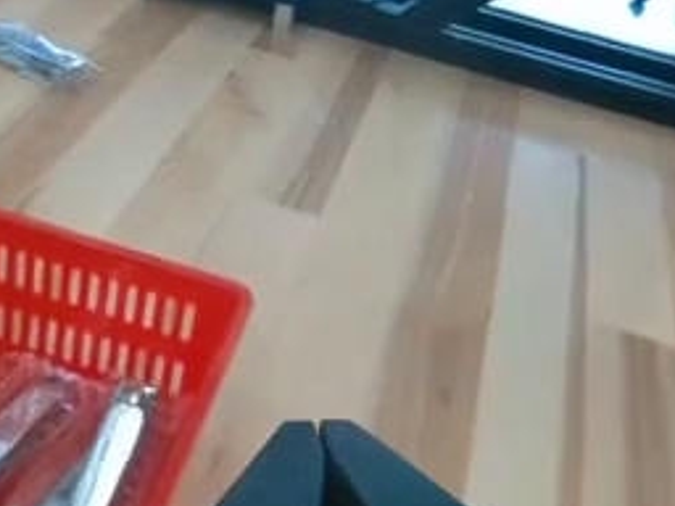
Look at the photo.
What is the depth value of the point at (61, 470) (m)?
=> 0.271
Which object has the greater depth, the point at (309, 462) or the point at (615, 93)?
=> point at (615, 93)
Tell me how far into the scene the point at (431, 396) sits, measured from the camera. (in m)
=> 0.348
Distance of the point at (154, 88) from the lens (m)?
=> 0.492
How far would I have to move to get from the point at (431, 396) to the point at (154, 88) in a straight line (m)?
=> 0.255
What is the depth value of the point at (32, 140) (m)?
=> 0.426
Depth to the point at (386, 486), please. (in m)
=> 0.083
